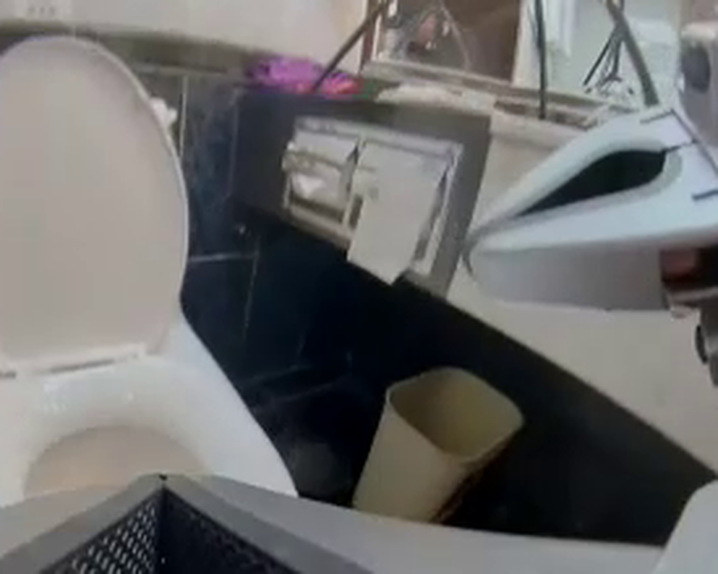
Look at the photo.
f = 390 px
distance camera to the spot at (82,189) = 418 mm
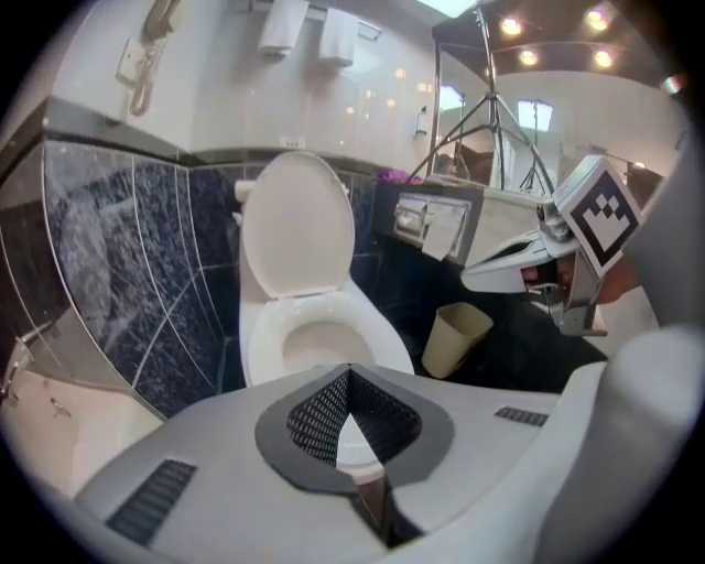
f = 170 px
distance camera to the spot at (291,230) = 489 mm
